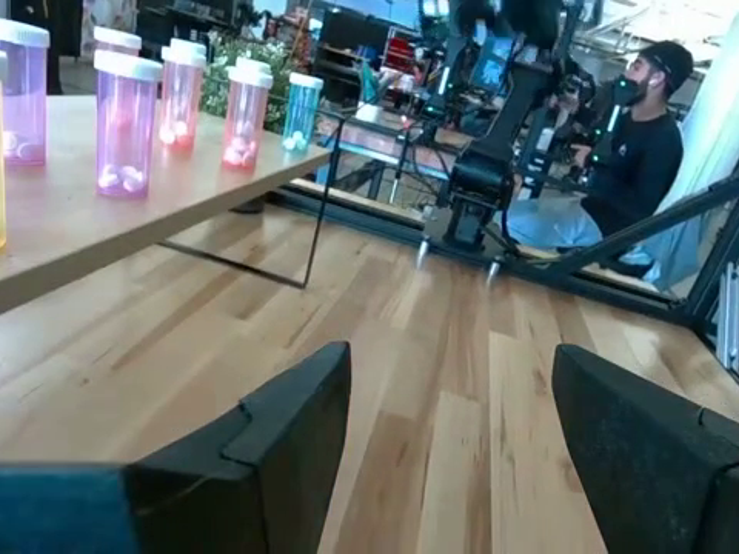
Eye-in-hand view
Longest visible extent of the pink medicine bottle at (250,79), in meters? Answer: Around 0.064 m long.
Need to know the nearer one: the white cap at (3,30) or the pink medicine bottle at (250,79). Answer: The closer one is the white cap.
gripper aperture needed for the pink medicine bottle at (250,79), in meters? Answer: It's about 0.023 m across.
